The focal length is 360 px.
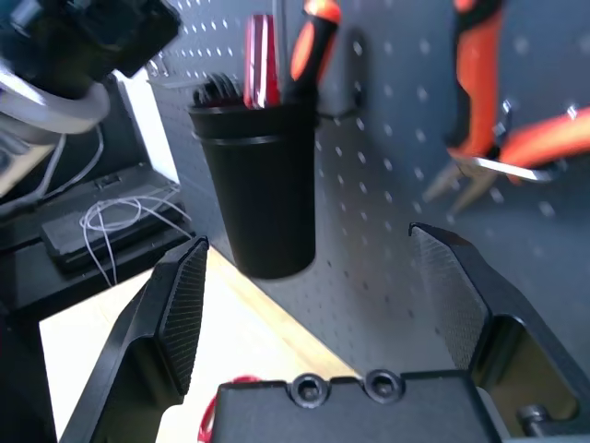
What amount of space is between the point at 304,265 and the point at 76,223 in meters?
0.854

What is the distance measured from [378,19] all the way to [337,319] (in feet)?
0.999

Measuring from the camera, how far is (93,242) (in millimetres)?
831

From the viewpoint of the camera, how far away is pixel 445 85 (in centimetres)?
19.2

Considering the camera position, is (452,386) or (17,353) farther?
(17,353)

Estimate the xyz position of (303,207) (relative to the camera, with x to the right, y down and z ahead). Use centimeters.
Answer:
(1.0, -1.0, 25.5)

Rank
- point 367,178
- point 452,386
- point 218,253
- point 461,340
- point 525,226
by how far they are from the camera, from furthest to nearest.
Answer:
point 218,253 > point 367,178 > point 525,226 > point 461,340 > point 452,386

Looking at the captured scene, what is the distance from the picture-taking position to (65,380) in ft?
1.492

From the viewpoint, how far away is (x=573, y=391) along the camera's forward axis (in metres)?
0.063

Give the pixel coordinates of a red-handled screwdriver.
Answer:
(262,69)

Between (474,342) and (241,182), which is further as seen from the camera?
(241,182)

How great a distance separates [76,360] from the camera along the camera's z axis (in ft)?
1.580

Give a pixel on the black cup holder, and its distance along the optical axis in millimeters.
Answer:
(262,184), 233 millimeters

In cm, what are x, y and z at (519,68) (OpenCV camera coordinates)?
(10.2, -6.8, 16.0)

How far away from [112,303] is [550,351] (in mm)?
618

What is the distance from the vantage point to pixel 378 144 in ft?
0.820

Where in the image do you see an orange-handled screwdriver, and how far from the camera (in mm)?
(314, 41), 205 mm

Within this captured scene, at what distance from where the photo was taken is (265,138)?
0.713ft

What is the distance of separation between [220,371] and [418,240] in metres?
0.389

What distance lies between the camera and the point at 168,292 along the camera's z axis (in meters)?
0.092
